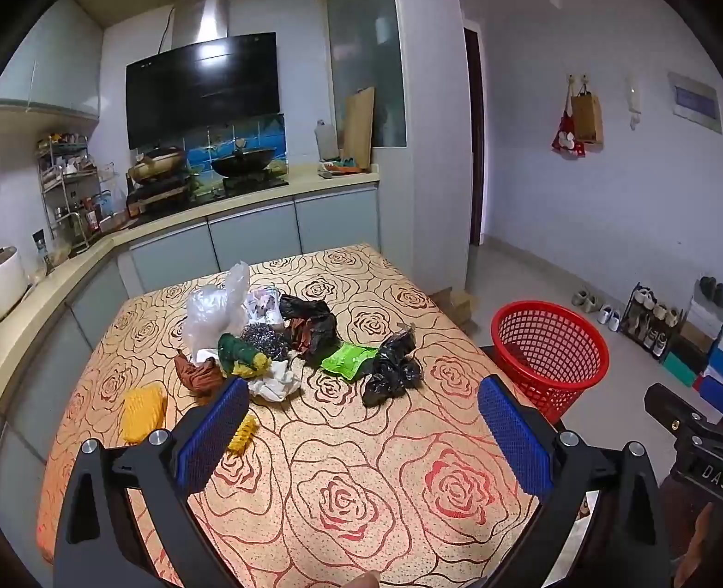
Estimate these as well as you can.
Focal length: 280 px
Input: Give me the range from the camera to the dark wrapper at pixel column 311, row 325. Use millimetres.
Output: 338
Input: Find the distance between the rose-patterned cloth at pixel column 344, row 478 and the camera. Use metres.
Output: 0.213
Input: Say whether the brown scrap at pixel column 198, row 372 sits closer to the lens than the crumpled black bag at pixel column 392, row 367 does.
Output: Yes.
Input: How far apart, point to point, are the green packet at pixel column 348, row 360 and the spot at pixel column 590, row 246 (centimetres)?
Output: 203.2
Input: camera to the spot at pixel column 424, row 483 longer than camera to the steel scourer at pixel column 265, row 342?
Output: No.
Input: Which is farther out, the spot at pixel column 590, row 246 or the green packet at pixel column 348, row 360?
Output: spot at pixel column 590, row 246
